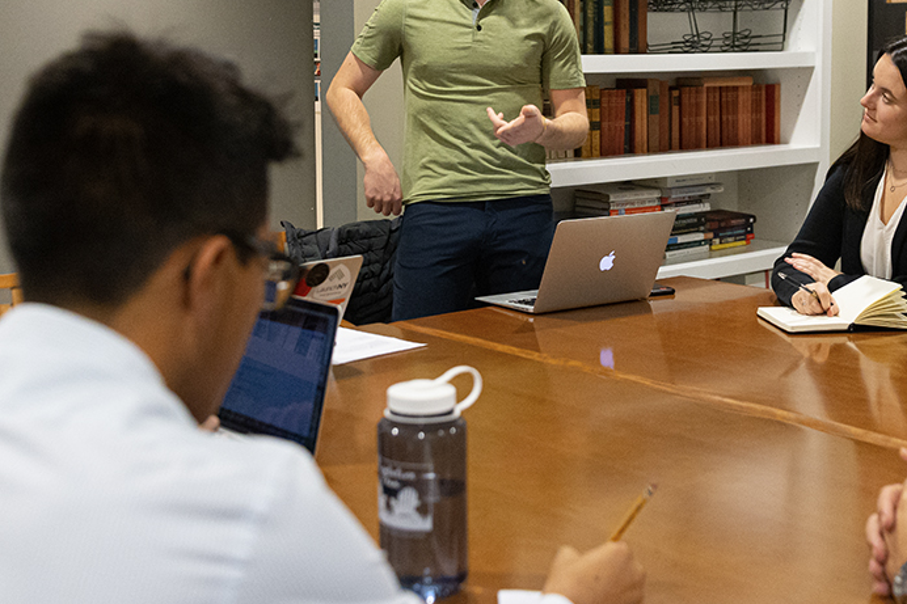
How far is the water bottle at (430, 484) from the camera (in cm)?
132.3
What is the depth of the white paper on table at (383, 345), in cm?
246.1
